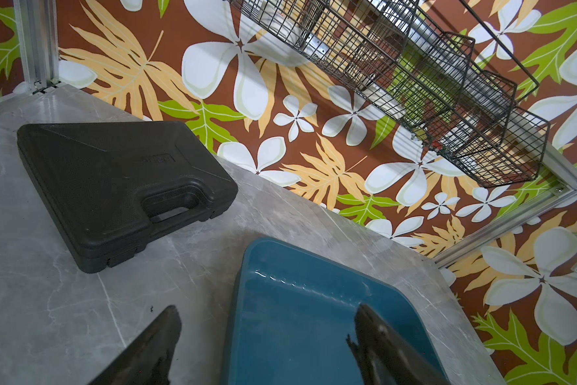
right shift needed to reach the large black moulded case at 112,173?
no
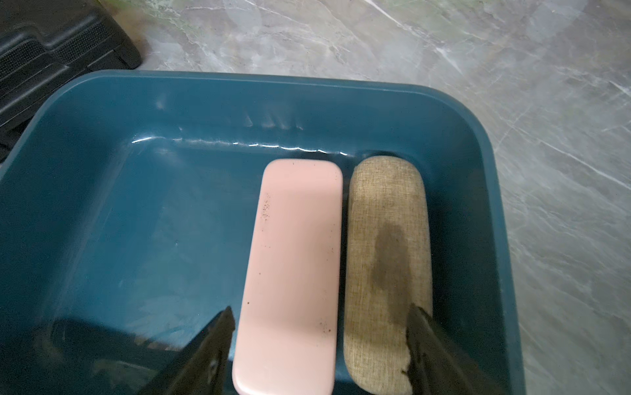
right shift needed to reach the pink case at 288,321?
no
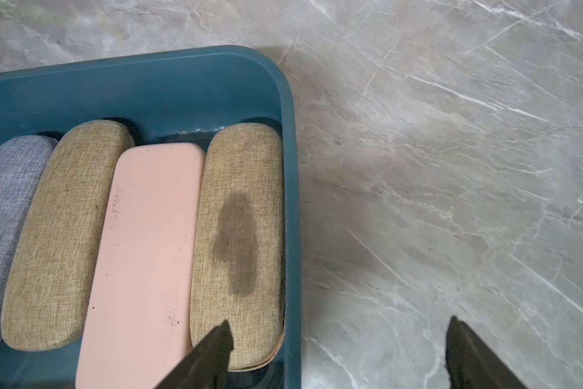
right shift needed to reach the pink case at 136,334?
no
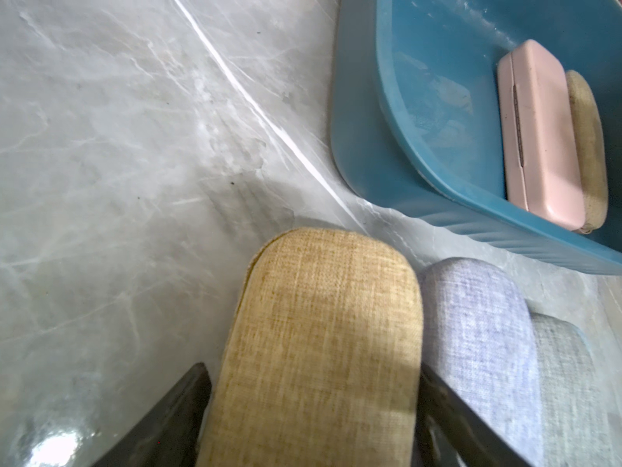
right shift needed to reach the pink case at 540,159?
yes
